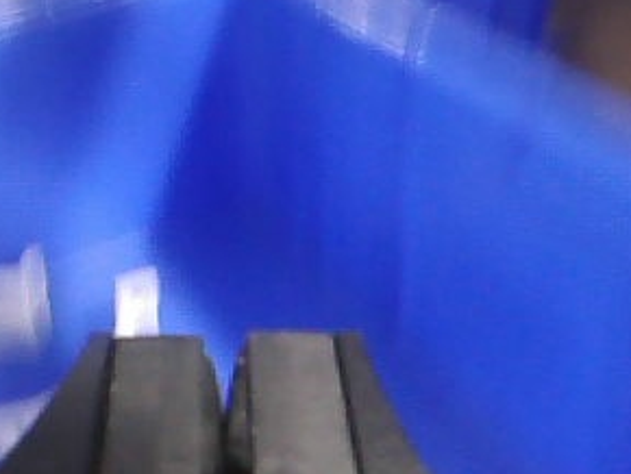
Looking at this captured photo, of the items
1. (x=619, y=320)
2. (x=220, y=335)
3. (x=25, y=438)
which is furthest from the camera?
(x=220, y=335)

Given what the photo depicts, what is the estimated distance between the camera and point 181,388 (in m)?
0.10

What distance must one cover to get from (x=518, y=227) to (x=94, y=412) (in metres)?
0.33

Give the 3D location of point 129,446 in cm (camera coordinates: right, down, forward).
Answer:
(-1.7, 1.9, 9.8)

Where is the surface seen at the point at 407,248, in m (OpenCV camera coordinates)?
(0.040, 0.005, 0.484)

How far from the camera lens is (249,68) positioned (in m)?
0.55

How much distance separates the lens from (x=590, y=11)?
2.039 feet

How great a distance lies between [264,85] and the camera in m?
0.54

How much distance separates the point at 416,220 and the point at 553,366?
0.273 feet

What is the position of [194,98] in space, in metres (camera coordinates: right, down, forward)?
(-0.063, -0.072, 0.561)

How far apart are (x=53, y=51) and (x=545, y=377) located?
25.7 centimetres

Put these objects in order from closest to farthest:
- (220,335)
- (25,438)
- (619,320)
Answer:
1. (25,438)
2. (619,320)
3. (220,335)

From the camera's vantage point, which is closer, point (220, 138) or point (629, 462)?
point (629, 462)

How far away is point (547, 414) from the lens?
441 mm

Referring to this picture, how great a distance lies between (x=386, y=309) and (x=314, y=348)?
0.41 metres

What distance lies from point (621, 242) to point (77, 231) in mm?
288

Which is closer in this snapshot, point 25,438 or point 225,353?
point 25,438

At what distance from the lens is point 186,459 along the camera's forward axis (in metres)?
0.10

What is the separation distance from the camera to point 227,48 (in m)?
0.55

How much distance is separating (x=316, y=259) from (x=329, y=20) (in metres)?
0.13

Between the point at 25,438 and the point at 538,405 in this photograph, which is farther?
the point at 538,405

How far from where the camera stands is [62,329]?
52.5cm

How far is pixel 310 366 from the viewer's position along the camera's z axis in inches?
4.28
